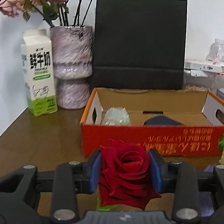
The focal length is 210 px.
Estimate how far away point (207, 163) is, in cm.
36.4
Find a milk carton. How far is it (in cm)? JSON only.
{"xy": [39, 78], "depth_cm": 52.1}
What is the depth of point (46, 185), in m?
0.09
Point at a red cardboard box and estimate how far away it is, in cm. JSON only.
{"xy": [152, 142], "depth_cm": 36.6}
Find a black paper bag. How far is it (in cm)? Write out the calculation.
Location: (140, 41)
Endpoints: (93, 40), (185, 45)
Size in the image = sqrt((185 - 93)**2 + (45 - 40)**2) = 92 px
Actual size ~ 25.2 cm
Depth = focal length * actual size / size in the image = 210 * 25.2 / 92 = 57.5 cm
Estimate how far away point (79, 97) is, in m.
0.60
